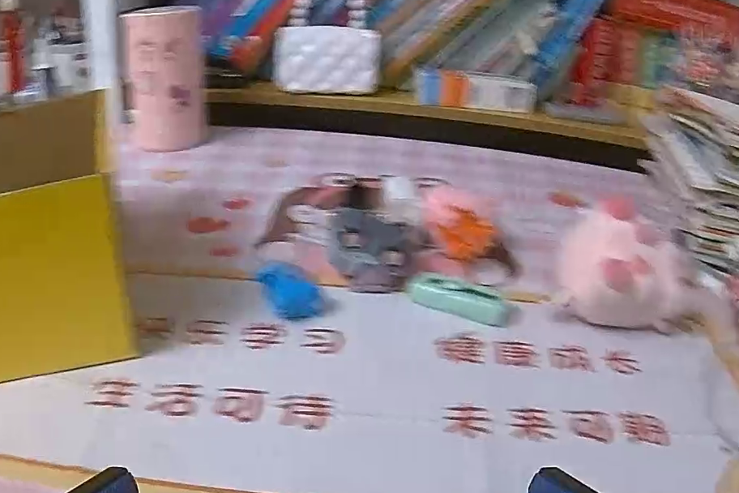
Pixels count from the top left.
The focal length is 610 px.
Pick the item nearer the photo's right edge: the pink plush or the blue toy?
a: the blue toy
b: the pink plush
b
If the image were flipped only top to bottom, which side of the pink plush would the blue toy be on, left or right?
a: left
b: right
a
